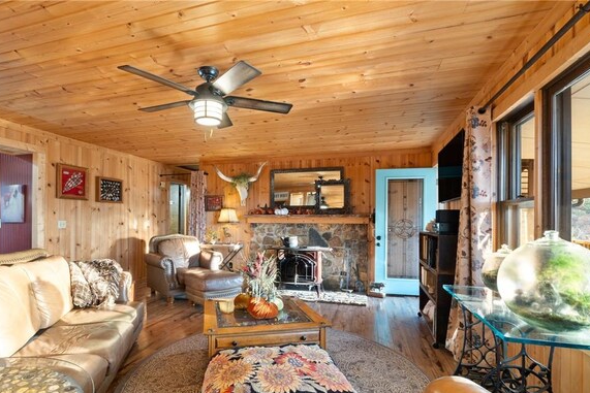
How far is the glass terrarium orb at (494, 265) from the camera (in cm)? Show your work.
Endpoints: (505, 244), (489, 289)
True size ≈ 28.8 cm
Size in pixels = sqrt((505 - 489)^2 + (289 - 244)^2) = 48 px
Focal length ≈ 300 px
Distance = focal length * true size / size in pixels = 300 * 28.8 / 48 = 180.0 cm
